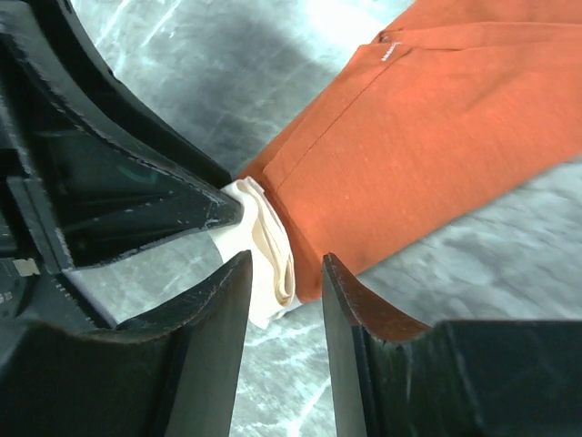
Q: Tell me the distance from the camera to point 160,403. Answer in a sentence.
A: The range from the camera to point 160,403 is 61 mm.
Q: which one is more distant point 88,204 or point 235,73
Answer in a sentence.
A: Checking point 88,204 against point 235,73, the farther from the camera turns out to be point 235,73.
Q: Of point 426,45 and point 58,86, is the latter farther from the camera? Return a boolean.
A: False
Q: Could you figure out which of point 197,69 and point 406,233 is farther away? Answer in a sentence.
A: Looking at point 197,69 and point 406,233, the one further back is point 197,69.
